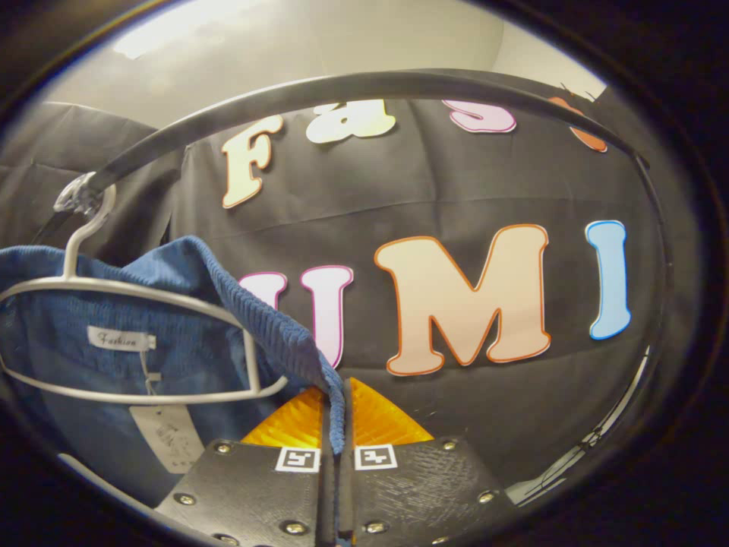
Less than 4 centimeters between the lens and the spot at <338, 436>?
No
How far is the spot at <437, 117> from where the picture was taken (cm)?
47.9 centimeters
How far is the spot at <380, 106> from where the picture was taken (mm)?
514 millimeters
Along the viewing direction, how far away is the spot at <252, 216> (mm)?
598 millimeters
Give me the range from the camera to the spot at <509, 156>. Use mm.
425 millimeters
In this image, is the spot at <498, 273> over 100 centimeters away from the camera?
No
